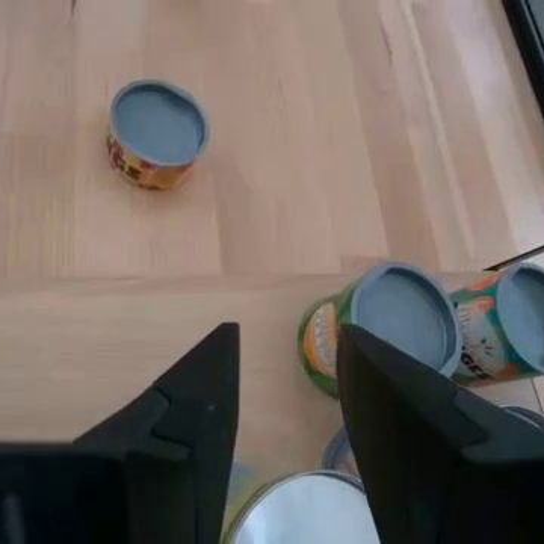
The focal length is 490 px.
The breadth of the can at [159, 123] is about 62 mm.
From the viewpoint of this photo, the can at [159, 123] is 318 mm away.
